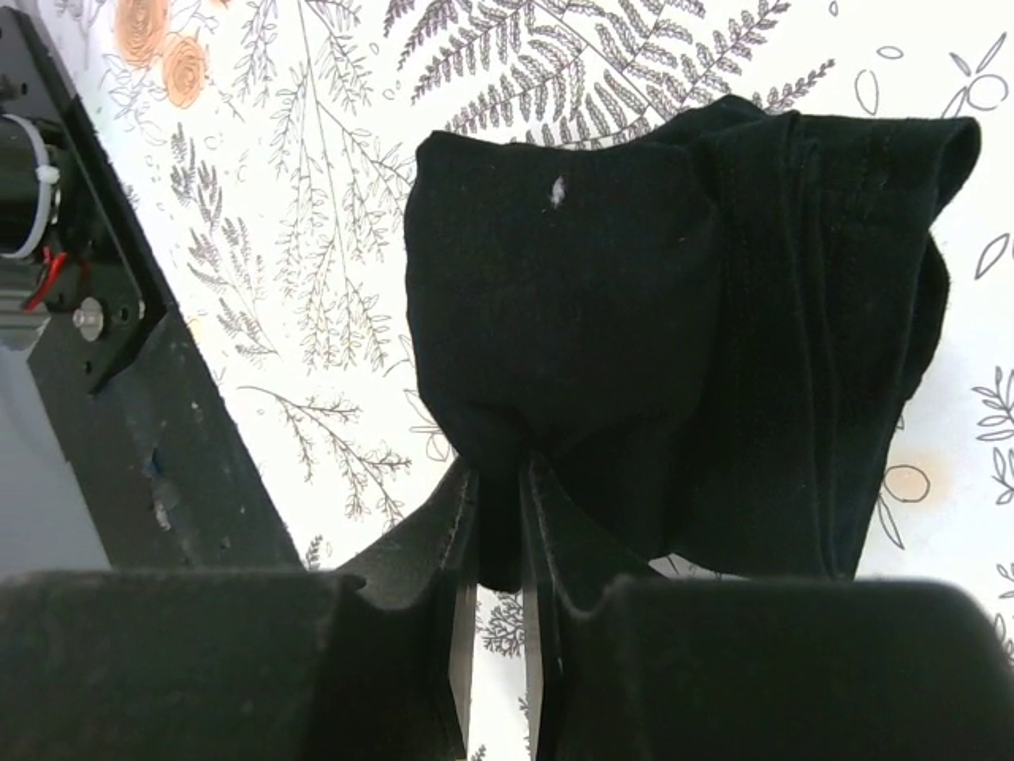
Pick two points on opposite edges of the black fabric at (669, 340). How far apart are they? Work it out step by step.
Real size ~ 10.4 cm
Edge pixels: (415, 350), (939, 331)
Apparent size = sqrt((939 - 415)**2 + (350 - 331)**2) = 524 px
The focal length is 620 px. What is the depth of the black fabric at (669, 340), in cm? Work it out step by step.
Distance from the camera = focal length * real size / apparent size = 620 * 10.4 / 524 = 12.3 cm
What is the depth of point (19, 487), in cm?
34.1
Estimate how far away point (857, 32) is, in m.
0.132
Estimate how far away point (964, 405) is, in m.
0.126
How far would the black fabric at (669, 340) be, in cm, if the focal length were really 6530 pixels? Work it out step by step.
Distance from the camera = focal length * real size / apparent size = 6530 * 10.4 / 524 = 129.6 cm
